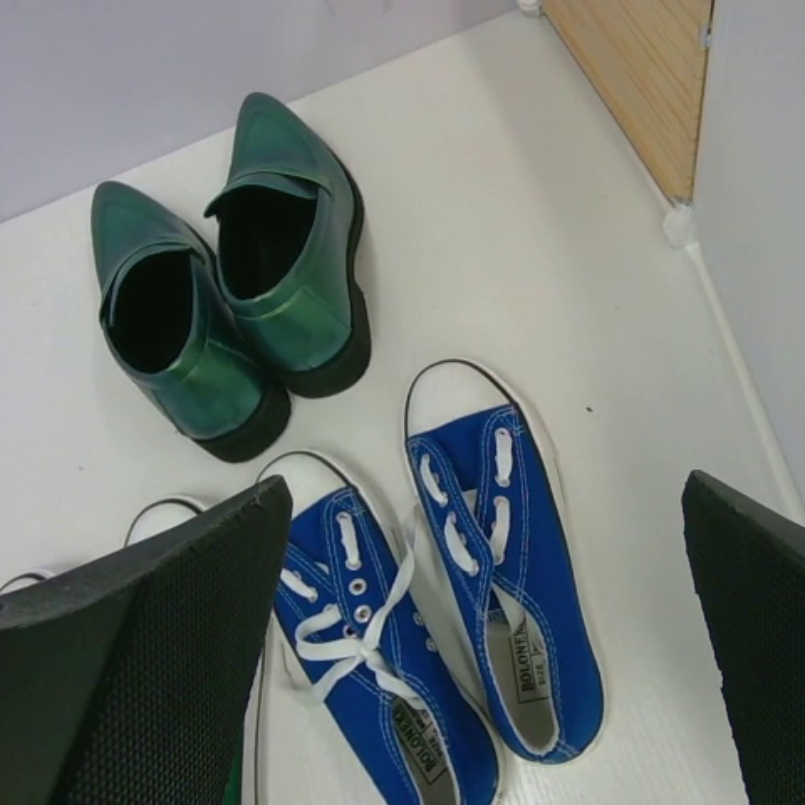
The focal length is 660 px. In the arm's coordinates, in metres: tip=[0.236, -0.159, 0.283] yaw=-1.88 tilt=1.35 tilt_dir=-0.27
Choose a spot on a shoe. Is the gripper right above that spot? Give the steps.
Shoe: pixel (482, 457)
Where the gripper would land: (565, 627)
Offset right in the image ≈ -0.044 m
Offset up in the image ≈ 0.099 m
Image right, in the arm's axes = (cos(yaw), sin(yaw)) = (cos(-1.88), sin(-1.88)) = (-0.304, -0.953)
Image up, in the arm's axes = (-sin(yaw), cos(yaw)) = (0.953, -0.304)
Move = offset right × image right + offset up × image up = -0.044 × (-0.304, -0.953) + 0.099 × (0.953, -0.304) = (0.108, 0.012) m
Goal = tip + move = (0.236, -0.159) + (0.108, 0.012) = (0.344, -0.147) m
Distance to move = √(0.108² + 0.012²) = 0.109 m
Lined up (within 0.02 m)? 0.109 ≥ 0.02, so no
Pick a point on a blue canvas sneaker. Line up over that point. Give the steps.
Blue canvas sneaker: pixel (358, 638)
Where the gripper would land: (565, 627)
Offset right in the image ≈ -0.112 m
Offset up in the image ≈ -0.003 m
Image right, in the arm's axes = (cos(yaw), sin(yaw)) = (cos(-1.88), sin(-1.88)) = (-0.304, -0.953)
Image up, in the arm's axes = (-sin(yaw), cos(yaw)) = (0.953, -0.304)
Move = offset right × image right + offset up × image up = -0.112 × (-0.304, -0.953) + (-0.003) × (0.953, -0.304) = (0.031, 0.108) m
Goal = tip + move = (0.236, -0.159) + (0.031, 0.108) = (0.267, -0.051) m
Distance to move = √(0.031² + 0.108²) = 0.112 m
Lined up before the move (within 0.02 m)? 0.112 ≥ 0.02, so no
